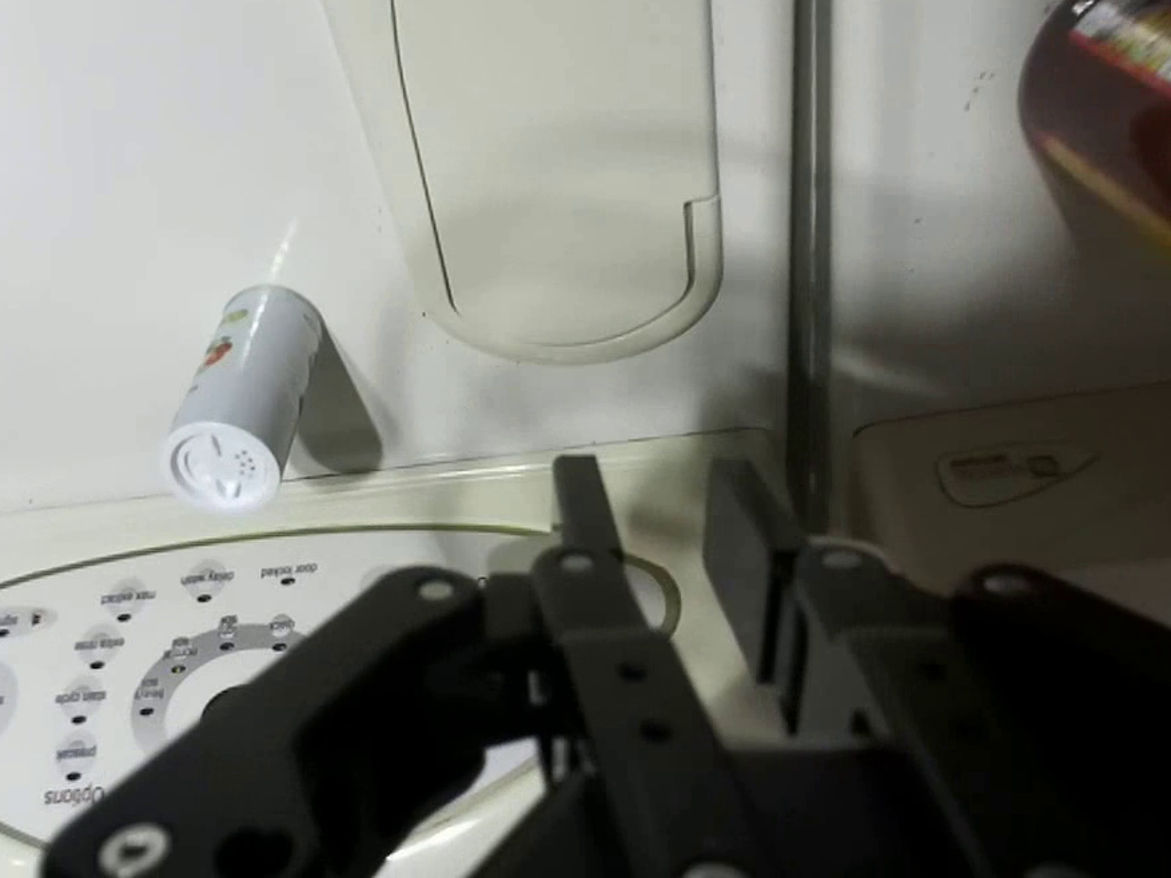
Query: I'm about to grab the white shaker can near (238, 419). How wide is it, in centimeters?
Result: The white shaker can near (238, 419): about 3.8 centimeters.
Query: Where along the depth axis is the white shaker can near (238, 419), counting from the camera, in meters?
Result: About 0.321 meters from the camera.
